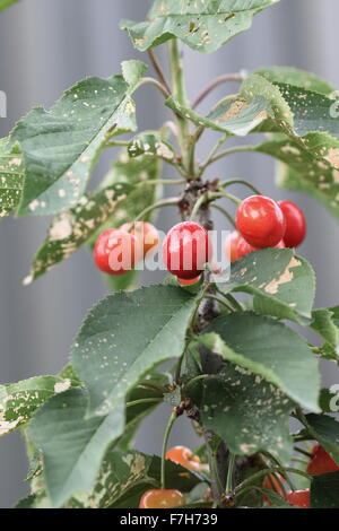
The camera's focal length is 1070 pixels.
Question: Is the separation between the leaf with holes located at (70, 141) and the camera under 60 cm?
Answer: yes

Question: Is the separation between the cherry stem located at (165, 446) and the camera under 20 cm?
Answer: no

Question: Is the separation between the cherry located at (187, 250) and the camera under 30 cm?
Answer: no

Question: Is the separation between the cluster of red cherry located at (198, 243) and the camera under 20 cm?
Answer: no

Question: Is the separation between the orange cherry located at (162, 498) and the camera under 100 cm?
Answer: yes

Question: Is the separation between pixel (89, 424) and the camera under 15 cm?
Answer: no

